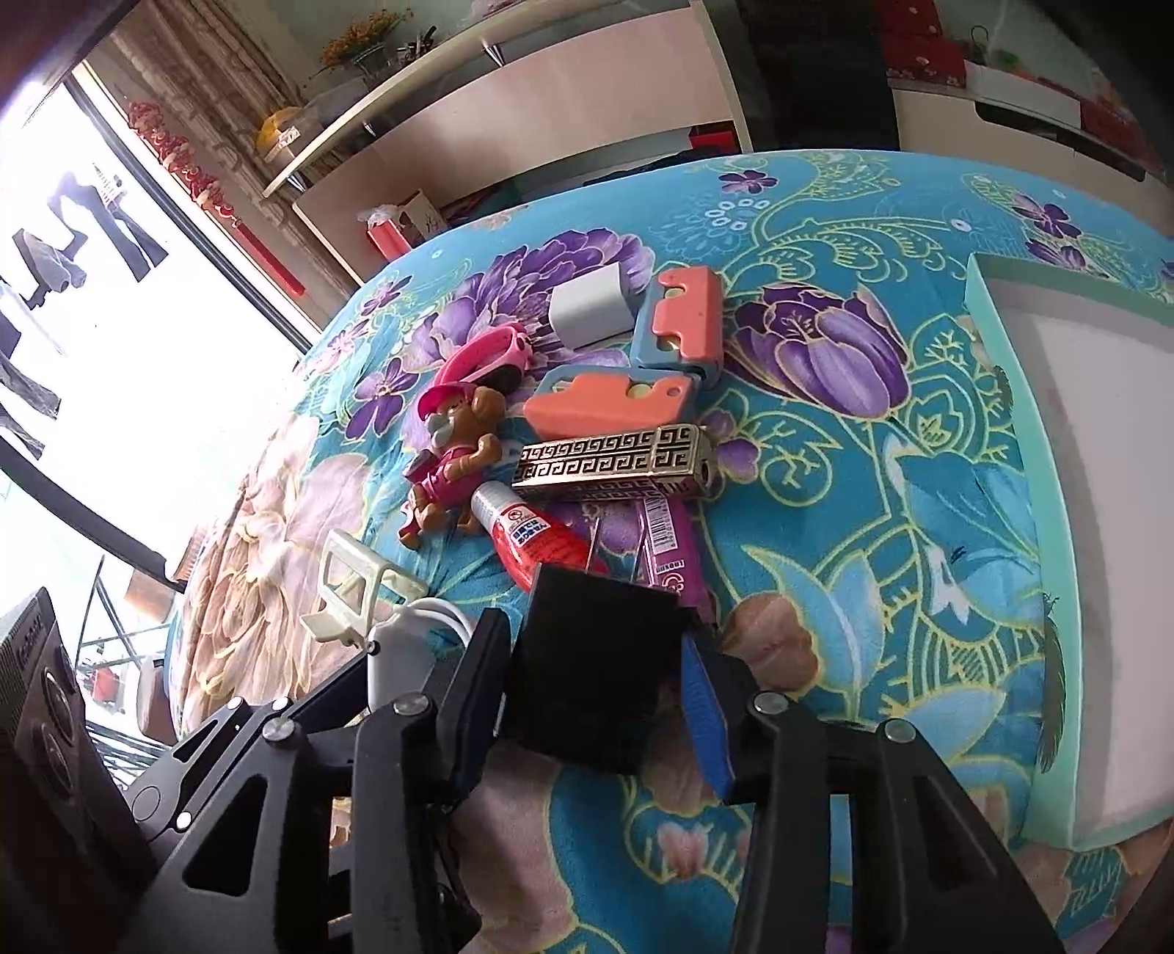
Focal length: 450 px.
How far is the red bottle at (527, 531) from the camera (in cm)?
16.7
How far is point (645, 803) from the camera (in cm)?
11.4
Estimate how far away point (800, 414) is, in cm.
16.1
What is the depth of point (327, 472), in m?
0.27
